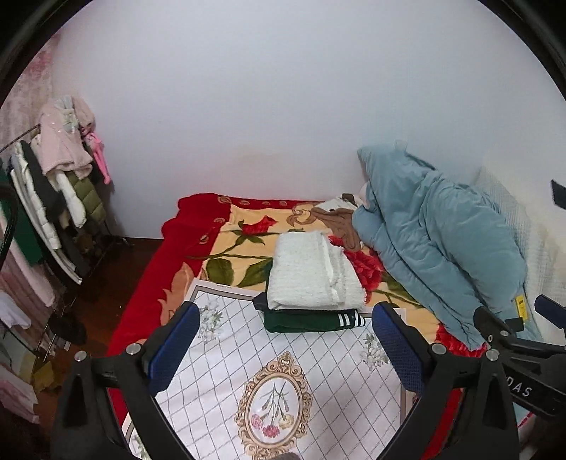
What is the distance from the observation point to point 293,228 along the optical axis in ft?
3.501

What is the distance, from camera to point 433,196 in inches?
27.83

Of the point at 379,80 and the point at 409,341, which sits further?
the point at 379,80

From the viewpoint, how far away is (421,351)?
6.4cm

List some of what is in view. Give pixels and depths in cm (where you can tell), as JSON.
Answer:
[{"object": "white patterned mat", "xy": [283, 382], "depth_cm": 52.7}, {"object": "folded fluffy white garment", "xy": [311, 272], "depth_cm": 62.7}, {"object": "bulky teal quilt", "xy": [435, 241], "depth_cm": 68.6}, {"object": "loaded clothes rack", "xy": [53, 198]}]

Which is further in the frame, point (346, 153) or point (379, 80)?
point (346, 153)

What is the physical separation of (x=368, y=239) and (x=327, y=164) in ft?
1.548

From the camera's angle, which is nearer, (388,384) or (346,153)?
(388,384)

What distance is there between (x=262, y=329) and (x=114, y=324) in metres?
1.187

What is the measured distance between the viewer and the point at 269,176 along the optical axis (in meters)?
1.181

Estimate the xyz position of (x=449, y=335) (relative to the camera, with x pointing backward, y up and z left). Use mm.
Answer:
(-588, -360, -657)

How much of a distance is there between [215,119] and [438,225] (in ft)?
3.758

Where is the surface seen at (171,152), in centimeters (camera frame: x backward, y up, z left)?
(-109.4, 52.8, 63.9)

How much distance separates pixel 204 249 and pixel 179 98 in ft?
2.710

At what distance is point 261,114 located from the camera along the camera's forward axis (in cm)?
95.6

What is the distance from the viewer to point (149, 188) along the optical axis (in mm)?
1256

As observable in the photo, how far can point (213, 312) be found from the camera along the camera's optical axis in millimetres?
707

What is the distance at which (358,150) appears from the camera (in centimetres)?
103.1
